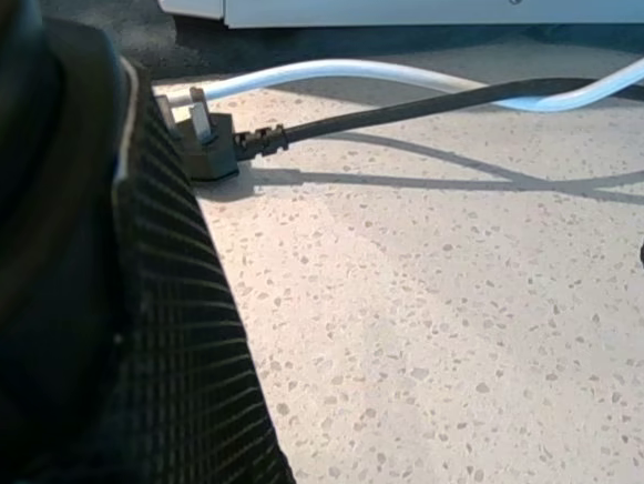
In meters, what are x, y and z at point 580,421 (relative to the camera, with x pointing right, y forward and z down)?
(0.089, 0.243, 0.062)

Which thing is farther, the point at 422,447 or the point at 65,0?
the point at 65,0

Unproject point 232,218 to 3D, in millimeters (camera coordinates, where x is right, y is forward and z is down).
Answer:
(-38, 301, -10)

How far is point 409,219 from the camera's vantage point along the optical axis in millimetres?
309

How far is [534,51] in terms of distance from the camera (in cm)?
41.8

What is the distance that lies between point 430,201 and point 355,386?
10.7cm

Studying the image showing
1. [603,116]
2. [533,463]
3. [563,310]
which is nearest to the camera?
[533,463]

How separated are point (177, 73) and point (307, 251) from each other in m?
0.128

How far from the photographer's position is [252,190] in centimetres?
31.4

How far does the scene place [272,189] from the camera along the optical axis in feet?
1.034

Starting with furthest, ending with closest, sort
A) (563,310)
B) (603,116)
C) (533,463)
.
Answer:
(603,116) → (563,310) → (533,463)

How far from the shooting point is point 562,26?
0.438 meters

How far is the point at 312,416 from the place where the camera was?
23.6 centimetres

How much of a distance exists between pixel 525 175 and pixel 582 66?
116 mm

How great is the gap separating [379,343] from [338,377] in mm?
22

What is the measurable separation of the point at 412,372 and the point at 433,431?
0.078ft

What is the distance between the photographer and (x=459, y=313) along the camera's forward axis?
273 mm

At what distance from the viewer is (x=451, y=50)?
1.345 feet

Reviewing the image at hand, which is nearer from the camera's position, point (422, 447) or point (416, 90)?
point (422, 447)

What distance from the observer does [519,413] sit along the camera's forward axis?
24.3 centimetres

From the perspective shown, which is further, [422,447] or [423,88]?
[423,88]

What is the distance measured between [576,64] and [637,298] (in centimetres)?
17.8

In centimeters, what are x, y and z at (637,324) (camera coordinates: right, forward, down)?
(12.4, 27.8, 3.3)
